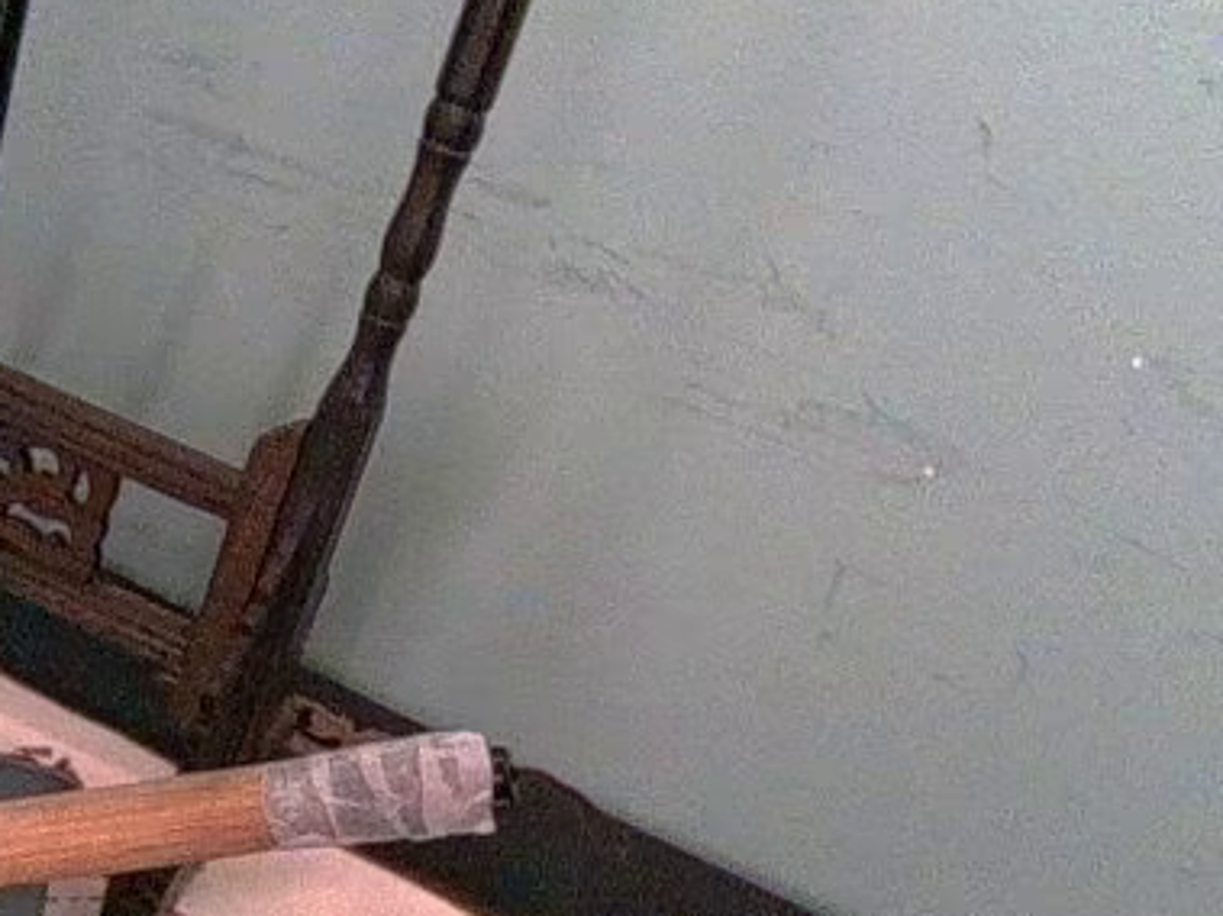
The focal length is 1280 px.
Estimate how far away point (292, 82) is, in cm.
39.2
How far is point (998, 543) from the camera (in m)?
0.384
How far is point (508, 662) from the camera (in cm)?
44.2
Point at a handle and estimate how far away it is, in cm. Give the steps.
Location: (411, 788)
Edges: (132, 786), (142, 870)
Size in the image = sqrt((142 - 132)**2 + (870 - 786)**2) = 85 px
Real size ~ 1.3 cm
Distance = focal length * real size / size in the image = 1280 * 1.3 / 85 = 19.6 cm
